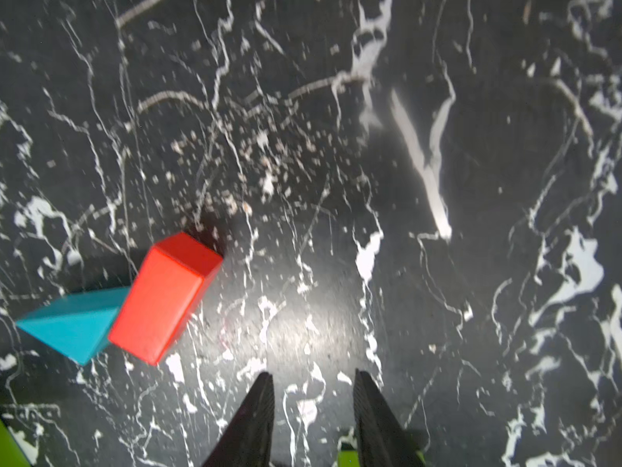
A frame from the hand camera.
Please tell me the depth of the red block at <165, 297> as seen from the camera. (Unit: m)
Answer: Roughly 0.132 m.
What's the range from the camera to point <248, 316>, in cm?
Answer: Roughly 16.5 cm.
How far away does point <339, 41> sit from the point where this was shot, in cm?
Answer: Roughly 13.2 cm.
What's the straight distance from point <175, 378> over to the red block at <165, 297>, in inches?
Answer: Roughly 3.1 in.
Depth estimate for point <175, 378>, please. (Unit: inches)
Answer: Roughly 7.0 in.
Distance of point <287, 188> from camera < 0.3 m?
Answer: Yes.
